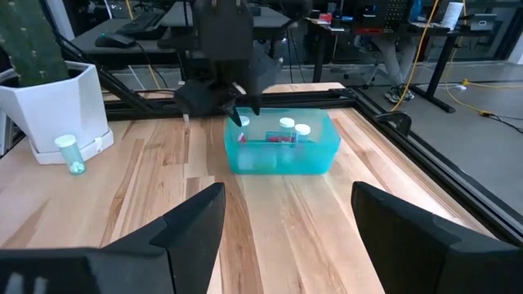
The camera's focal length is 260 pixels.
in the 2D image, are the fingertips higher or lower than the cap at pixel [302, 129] lower
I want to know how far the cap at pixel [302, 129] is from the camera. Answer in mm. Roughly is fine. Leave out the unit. 438
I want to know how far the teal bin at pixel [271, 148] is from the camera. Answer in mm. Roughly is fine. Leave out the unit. 406
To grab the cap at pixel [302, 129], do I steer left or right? right
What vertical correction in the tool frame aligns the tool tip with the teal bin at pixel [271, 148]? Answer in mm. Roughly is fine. down: 89
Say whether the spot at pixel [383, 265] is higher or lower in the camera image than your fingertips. lower
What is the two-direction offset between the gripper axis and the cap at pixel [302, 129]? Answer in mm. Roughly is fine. right: 48 and down: 71
